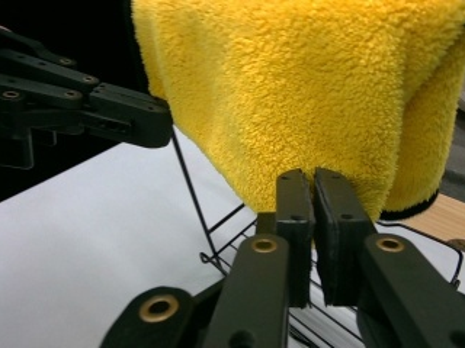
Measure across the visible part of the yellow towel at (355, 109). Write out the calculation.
True span ≈ 13.2 cm
Edge pixels: (172, 109), (455, 109)
Span in pixels = 455 - 172 = 283 px
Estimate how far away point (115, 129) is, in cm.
16.6
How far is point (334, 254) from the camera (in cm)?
7.6
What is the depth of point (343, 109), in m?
0.12
